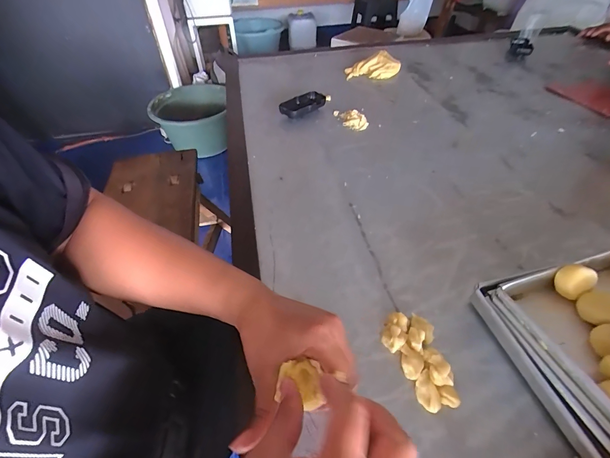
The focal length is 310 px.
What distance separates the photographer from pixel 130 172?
96.9 centimetres

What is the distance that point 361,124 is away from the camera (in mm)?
660

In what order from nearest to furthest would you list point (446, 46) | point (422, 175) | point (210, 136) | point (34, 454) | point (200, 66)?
point (34, 454), point (422, 175), point (446, 46), point (210, 136), point (200, 66)

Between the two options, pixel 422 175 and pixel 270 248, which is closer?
pixel 270 248

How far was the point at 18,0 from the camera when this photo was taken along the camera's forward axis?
1.441 m

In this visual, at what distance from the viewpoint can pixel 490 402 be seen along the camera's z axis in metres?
0.302

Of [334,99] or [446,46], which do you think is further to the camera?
[446,46]

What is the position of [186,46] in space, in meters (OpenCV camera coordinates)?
(-0.858, -1.317, 2.246)

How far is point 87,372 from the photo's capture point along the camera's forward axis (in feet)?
0.782

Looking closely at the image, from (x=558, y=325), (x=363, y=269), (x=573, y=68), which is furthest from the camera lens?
(x=573, y=68)

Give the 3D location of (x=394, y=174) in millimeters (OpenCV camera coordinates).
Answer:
(157, -95, 544)

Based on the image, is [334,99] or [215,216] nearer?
[334,99]

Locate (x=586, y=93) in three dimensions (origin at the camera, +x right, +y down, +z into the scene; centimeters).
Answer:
(68.1, -32.7, 75.1)

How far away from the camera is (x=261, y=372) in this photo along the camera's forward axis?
0.893 ft

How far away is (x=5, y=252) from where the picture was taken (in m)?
0.201

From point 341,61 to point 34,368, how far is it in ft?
3.127

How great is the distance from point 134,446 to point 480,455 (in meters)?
0.298

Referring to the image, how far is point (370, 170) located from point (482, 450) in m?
0.410

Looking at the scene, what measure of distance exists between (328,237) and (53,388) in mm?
334

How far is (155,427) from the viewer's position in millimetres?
293

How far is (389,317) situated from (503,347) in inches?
4.69

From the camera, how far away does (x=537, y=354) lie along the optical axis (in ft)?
0.964

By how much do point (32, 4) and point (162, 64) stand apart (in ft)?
1.911
